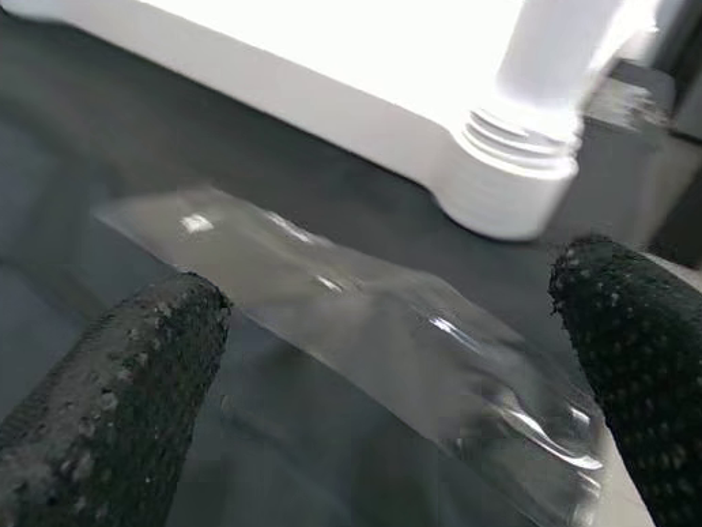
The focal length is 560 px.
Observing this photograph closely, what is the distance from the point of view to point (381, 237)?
26.5 centimetres

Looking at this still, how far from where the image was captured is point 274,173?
0.946ft

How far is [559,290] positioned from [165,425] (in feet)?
0.23

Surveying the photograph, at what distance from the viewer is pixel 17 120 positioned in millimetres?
274

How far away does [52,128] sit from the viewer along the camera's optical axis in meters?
0.28

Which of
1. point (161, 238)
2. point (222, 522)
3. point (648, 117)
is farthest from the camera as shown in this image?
point (648, 117)

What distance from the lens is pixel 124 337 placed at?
2.92 inches

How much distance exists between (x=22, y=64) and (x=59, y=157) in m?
0.11

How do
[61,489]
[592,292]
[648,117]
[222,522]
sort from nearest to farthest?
[61,489] < [592,292] < [222,522] < [648,117]

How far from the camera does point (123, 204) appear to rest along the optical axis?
0.793 feet

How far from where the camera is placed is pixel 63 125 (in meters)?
0.28

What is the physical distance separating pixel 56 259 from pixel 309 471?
12.4 cm

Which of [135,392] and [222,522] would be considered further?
[222,522]

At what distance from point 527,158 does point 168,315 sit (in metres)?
0.20

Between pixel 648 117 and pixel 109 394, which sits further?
pixel 648 117

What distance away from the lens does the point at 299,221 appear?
0.26 m

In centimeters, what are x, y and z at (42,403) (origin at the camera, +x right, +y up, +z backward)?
(-3.5, -1.6, -6.4)

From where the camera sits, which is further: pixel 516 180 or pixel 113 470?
pixel 516 180

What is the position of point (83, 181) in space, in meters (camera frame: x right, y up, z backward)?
(-0.120, 0.037, -0.248)

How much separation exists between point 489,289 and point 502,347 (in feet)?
0.12

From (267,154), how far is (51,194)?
10.9 cm

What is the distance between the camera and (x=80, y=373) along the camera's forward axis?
0.221ft

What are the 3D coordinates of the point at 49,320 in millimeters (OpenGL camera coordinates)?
(-100, -19, -186)
